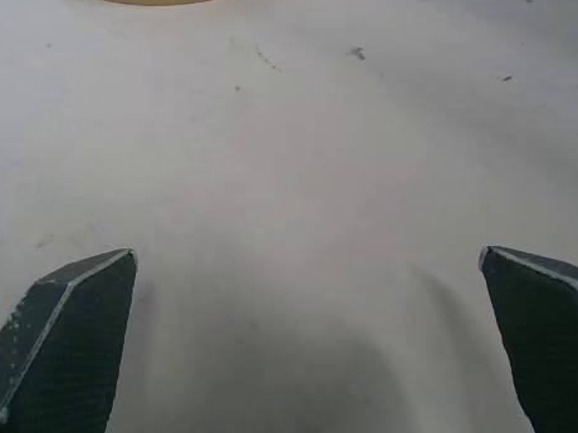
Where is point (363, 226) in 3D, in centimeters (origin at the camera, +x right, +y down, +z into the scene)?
(2.0, 0.3, 13.6)

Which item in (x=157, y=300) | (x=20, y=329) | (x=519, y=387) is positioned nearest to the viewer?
(x=20, y=329)

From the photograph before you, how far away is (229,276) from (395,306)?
0.041m

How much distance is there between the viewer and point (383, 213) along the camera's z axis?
139mm

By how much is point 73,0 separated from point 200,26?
2.52 inches

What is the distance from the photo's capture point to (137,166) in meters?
0.149

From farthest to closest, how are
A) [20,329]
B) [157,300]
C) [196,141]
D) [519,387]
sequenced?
[196,141] → [157,300] → [519,387] → [20,329]

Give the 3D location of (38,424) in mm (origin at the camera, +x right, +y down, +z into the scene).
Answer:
(-32, 27, 60)

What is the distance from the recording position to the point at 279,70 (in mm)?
187

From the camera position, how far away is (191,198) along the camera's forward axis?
0.141 m

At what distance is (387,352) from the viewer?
111 mm

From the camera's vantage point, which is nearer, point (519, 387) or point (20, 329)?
point (20, 329)

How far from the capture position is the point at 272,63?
19.0 centimetres

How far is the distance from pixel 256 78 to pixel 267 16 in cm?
4.9

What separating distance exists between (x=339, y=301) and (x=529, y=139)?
91 millimetres

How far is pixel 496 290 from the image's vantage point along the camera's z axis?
0.094 metres

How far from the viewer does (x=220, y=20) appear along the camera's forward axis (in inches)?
8.38

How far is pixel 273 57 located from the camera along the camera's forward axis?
0.636 feet

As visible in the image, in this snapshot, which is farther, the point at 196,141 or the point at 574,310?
the point at 196,141

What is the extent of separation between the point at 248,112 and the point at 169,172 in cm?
3.8

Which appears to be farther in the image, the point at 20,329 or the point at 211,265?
the point at 211,265

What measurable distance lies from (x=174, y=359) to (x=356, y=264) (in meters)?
0.051

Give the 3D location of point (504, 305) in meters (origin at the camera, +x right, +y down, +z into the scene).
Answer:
(0.040, 0.017, 0.092)
